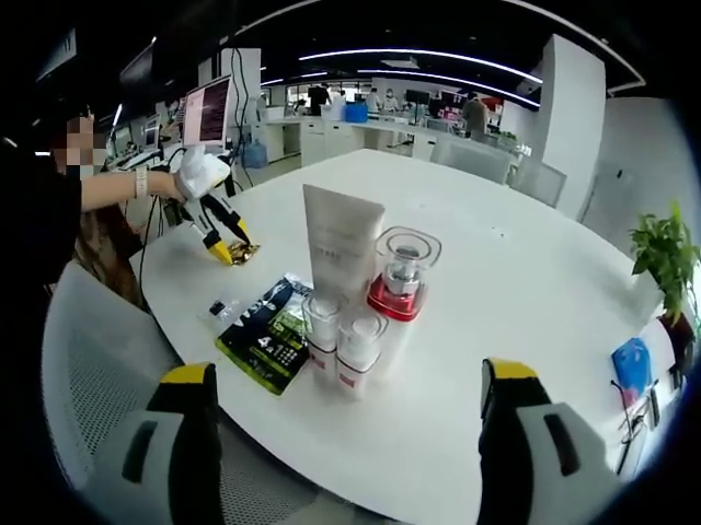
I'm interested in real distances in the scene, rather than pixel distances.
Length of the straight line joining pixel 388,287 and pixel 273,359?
16.8 centimetres
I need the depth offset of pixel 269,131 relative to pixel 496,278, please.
271.8 centimetres
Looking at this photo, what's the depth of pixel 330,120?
251.0 centimetres
